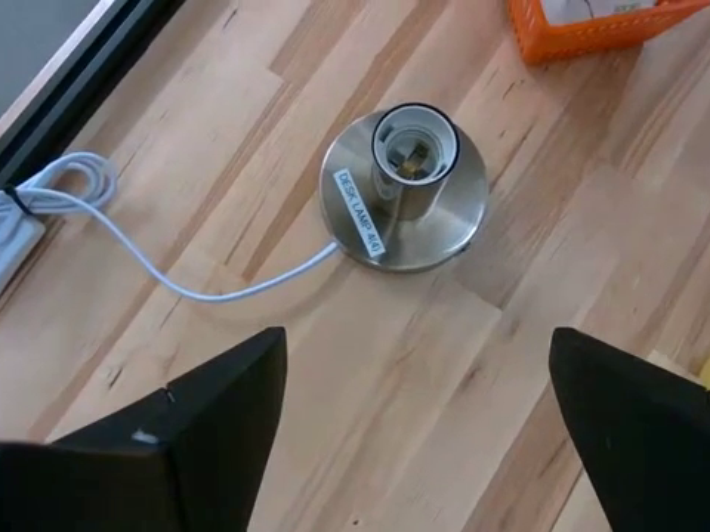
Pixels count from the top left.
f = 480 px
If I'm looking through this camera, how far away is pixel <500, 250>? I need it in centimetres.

about 28.7 cm

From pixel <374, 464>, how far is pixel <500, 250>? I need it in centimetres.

about 14.6 cm

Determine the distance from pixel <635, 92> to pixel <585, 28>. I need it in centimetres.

about 7.6 cm

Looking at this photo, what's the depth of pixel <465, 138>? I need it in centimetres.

about 28.0 cm

